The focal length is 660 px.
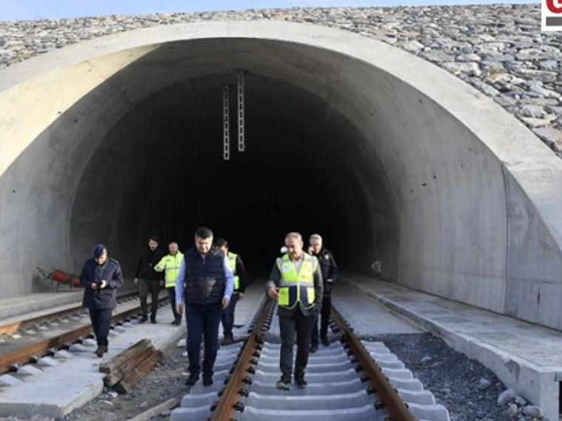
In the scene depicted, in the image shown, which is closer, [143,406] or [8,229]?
[143,406]

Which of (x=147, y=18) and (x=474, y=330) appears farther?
(x=147, y=18)

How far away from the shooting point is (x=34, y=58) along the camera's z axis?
12.4 meters

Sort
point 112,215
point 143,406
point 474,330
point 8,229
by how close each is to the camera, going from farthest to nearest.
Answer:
point 112,215
point 8,229
point 474,330
point 143,406

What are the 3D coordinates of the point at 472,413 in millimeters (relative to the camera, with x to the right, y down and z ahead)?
(1625, 1722, 5637)

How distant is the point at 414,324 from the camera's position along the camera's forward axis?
33.6 ft

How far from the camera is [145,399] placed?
6324 millimetres

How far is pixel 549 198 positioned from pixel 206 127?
41.7ft

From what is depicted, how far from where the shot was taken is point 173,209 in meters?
25.9

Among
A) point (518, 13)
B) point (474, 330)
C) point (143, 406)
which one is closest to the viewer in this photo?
point (143, 406)

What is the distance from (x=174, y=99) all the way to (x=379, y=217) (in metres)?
6.67

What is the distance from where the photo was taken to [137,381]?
22.8 ft

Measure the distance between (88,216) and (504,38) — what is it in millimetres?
10640

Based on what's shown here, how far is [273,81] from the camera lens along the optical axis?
15.1 meters

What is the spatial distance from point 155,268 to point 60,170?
14.8ft

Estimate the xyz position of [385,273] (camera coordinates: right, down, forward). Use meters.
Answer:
(2.95, 1.79, 18.87)

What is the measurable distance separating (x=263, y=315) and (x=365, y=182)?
8118mm

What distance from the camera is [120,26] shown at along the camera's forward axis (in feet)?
47.3

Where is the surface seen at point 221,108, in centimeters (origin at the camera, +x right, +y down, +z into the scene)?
(-160, -278, 1794)

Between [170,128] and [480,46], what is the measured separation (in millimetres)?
8796

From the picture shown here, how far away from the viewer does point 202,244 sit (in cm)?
623

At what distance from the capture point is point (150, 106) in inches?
619

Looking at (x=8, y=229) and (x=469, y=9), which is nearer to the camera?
(x=8, y=229)
